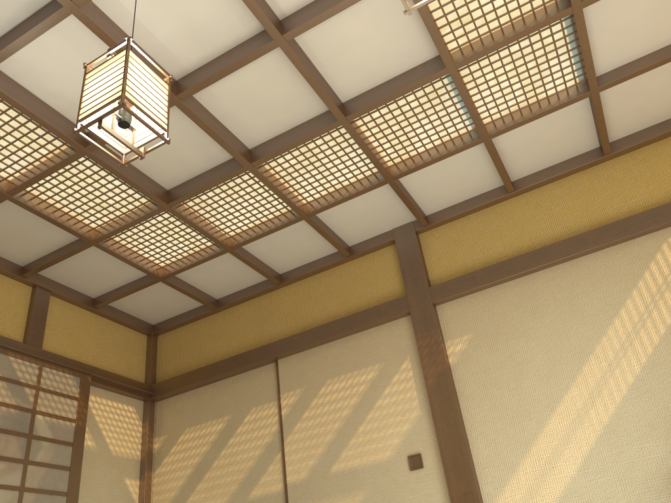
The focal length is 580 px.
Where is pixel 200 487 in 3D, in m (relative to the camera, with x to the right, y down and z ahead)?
(-1.13, 1.97, 4.85)

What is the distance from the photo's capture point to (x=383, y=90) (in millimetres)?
3554

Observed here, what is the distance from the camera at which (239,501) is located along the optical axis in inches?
182

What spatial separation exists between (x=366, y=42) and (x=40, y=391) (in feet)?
11.4

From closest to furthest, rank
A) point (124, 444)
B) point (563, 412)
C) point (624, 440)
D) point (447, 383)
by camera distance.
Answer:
point (624, 440)
point (563, 412)
point (447, 383)
point (124, 444)

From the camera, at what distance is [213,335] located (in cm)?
546

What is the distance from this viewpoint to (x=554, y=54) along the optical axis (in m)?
3.51

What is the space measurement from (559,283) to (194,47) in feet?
9.36

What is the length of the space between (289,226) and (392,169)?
99cm

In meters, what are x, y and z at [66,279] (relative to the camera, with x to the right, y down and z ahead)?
(-2.28, 0.24, 4.93)

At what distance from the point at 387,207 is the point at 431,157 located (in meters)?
0.69

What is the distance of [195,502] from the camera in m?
4.81

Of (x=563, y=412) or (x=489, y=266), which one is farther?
(x=489, y=266)

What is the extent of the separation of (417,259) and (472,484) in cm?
172

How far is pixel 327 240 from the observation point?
476cm

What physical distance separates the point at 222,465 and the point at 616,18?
170 inches

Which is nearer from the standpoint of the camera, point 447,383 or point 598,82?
point 598,82

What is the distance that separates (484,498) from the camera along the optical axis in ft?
12.3

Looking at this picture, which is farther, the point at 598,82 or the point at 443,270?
the point at 443,270

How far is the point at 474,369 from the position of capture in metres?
4.12

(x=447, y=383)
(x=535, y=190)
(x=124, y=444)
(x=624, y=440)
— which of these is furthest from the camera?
(x=124, y=444)

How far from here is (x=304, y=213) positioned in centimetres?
440

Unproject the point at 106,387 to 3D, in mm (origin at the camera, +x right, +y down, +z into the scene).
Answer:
(-1984, 1178, 5035)
